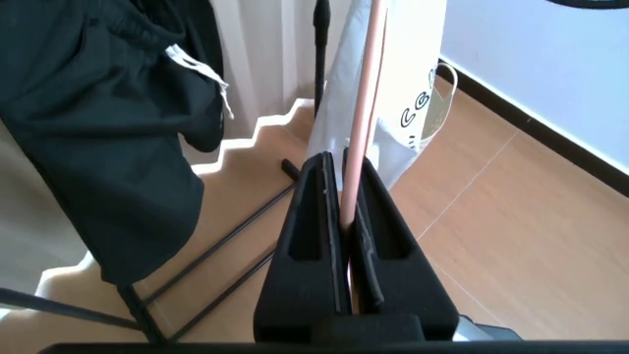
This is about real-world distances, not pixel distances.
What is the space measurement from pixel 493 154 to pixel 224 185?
4.006 ft

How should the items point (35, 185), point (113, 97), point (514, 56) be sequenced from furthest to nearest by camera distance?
point (514, 56), point (35, 185), point (113, 97)

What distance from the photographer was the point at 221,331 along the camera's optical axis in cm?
108.9

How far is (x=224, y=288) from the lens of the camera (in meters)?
1.155

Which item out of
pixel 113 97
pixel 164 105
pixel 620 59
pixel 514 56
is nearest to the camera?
pixel 113 97

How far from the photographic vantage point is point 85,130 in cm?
30.8

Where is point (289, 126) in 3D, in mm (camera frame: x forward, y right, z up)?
(1535, -97, 249)

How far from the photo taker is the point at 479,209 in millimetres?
1324

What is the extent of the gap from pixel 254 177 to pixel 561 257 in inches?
49.59

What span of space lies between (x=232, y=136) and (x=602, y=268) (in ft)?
5.107

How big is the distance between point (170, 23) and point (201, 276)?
3.075 ft

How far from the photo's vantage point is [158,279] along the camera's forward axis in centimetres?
115.5

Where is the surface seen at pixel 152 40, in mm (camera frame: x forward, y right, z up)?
(396, -194, 171)

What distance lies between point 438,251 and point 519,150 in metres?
0.682

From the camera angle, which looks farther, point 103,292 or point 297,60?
point 297,60

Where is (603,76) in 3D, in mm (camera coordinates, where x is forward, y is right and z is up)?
(1179, 1091, 381)

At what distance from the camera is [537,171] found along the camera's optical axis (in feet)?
4.694

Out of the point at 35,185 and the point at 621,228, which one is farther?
the point at 621,228

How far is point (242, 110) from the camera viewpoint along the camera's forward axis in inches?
50.95

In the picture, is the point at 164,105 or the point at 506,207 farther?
the point at 506,207

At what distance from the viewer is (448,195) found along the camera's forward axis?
53.43 inches

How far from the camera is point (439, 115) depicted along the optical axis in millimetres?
1260

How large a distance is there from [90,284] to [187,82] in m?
1.051
